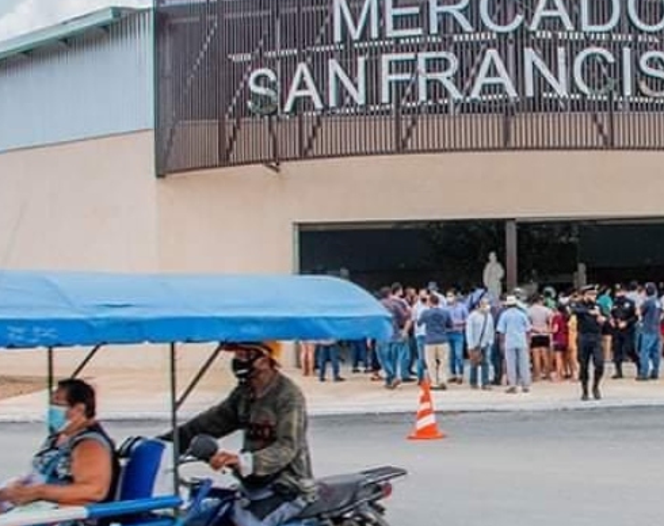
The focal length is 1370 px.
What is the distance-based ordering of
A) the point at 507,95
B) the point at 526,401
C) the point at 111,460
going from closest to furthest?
the point at 111,460 → the point at 526,401 → the point at 507,95

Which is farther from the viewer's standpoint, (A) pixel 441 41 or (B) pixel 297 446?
(A) pixel 441 41

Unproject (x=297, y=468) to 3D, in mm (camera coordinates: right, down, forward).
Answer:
(-181, 1073, 7174)

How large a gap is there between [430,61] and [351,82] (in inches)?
63.2

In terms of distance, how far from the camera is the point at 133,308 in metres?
6.42

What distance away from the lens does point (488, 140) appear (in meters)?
26.7

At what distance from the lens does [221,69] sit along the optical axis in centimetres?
2831

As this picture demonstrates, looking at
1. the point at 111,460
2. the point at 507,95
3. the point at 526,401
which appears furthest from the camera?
the point at 507,95

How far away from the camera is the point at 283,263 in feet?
95.3

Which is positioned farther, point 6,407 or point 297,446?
point 6,407

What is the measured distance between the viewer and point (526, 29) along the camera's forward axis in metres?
26.2

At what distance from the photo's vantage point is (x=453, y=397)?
23150 mm

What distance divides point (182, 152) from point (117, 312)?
2312 centimetres

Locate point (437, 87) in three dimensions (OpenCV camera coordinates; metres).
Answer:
(2.02, -3.36, 26.49)

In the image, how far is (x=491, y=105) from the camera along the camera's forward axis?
26328mm

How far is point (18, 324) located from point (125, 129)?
25.0 meters

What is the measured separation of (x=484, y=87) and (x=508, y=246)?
384cm

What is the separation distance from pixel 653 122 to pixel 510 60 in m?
3.10

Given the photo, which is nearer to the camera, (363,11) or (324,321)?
(324,321)

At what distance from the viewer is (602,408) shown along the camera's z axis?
2124 cm

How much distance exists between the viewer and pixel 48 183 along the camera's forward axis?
3192 centimetres

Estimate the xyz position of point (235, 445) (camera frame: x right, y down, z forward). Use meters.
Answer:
(-1.29, 2.44, 18.42)

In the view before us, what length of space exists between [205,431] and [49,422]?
84cm
